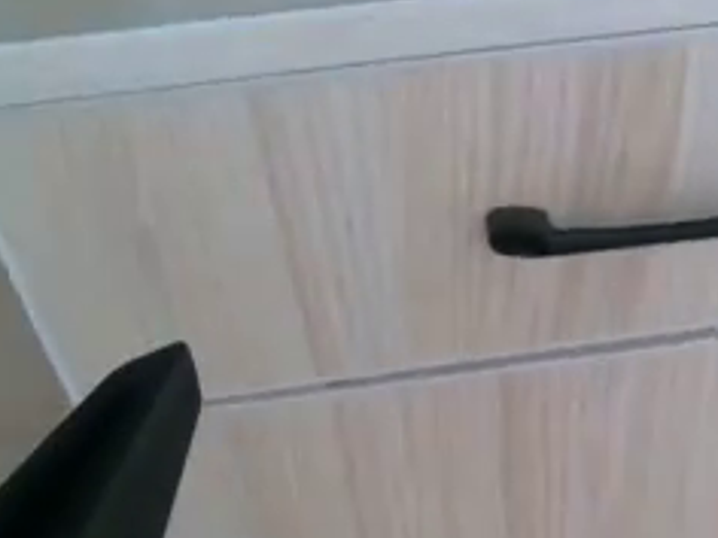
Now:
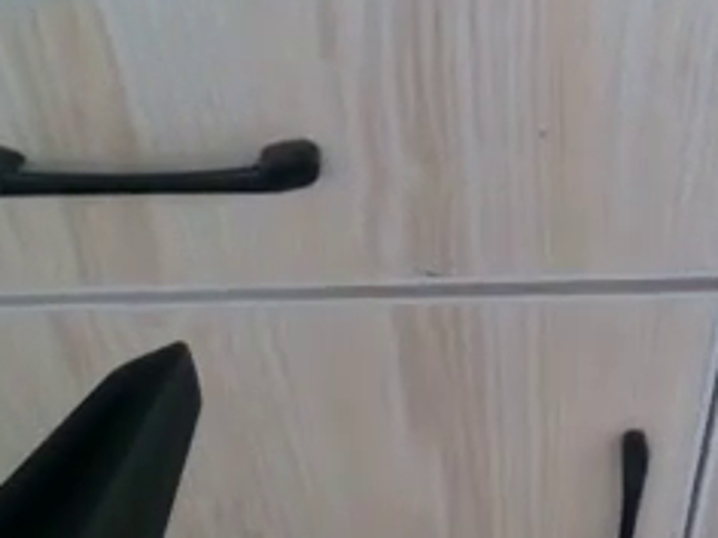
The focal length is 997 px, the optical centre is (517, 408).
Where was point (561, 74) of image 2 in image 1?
out of view
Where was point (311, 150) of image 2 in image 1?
out of view
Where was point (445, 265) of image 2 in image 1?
out of view
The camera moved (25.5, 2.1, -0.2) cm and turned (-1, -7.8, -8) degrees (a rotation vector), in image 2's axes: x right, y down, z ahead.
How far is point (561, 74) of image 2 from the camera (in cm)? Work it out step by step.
Match in image 1: out of view, so can't triangulate
Estimated depth ≈ 33.6 cm
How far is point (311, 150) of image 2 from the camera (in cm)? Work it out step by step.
Match in image 1: out of view, so can't triangulate
Estimated depth ≈ 35.2 cm
